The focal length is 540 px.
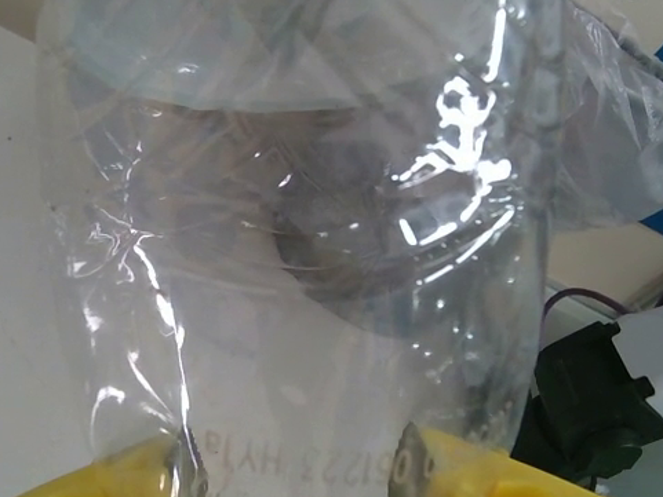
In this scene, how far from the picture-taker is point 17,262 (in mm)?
371

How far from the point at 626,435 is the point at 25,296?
1.357ft

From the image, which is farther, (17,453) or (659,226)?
(659,226)

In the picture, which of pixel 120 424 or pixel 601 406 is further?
pixel 601 406

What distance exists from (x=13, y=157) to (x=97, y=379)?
0.218m

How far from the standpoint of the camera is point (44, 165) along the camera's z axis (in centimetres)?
44.6

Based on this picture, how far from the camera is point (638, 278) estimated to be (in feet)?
2.483

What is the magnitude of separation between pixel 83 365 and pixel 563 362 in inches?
13.16

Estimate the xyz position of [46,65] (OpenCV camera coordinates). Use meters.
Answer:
(-0.279, -0.179, 0.512)

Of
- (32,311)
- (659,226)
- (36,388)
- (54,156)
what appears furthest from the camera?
(659,226)

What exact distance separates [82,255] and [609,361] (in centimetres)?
37.8

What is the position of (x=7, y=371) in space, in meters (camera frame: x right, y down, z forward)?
(-0.201, 0.076, 0.318)

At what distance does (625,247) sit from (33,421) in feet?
2.312

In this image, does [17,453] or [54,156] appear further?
[54,156]

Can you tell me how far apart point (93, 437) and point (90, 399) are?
0.025m

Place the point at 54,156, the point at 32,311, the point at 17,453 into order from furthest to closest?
1. the point at 54,156
2. the point at 32,311
3. the point at 17,453

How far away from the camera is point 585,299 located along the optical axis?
2.493 feet

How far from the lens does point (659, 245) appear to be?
28.40 inches

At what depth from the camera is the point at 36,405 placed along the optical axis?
313 mm

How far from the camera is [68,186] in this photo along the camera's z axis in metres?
0.410

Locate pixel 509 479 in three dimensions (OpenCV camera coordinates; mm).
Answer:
(24, 31, 74)

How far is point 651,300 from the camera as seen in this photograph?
30.62 inches

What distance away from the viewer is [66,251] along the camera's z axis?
391mm
